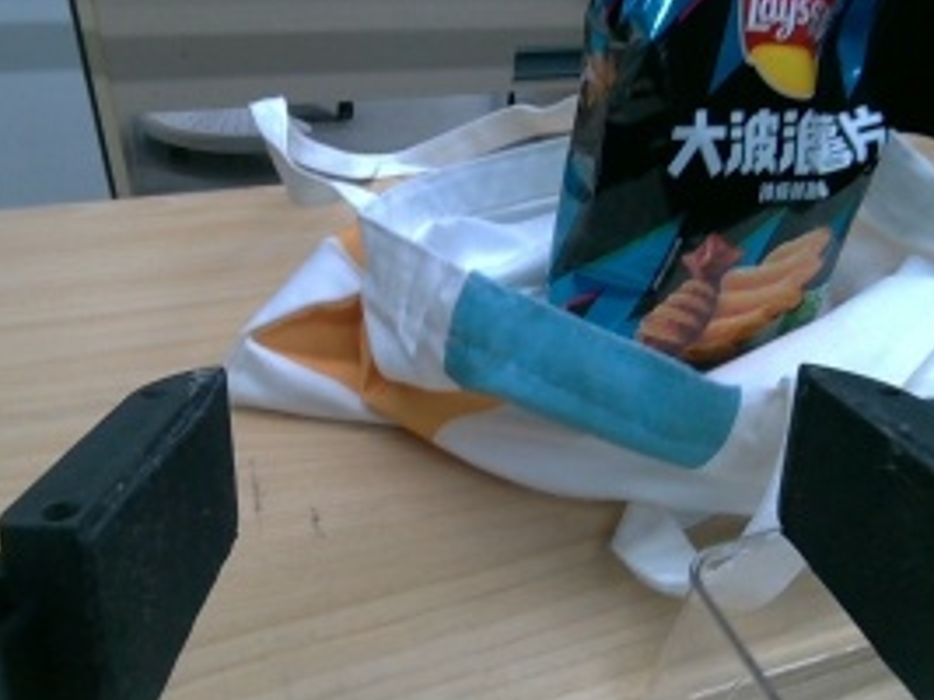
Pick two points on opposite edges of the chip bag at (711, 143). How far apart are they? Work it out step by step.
Actual span ≈ 12.0 cm
Edges: (574, 124), (871, 167)
Span in pixels = √((871 − 574)² + (167 − 124)²) = 300 px
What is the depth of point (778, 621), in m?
0.268
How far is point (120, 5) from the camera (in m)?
1.232
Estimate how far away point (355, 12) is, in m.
1.356
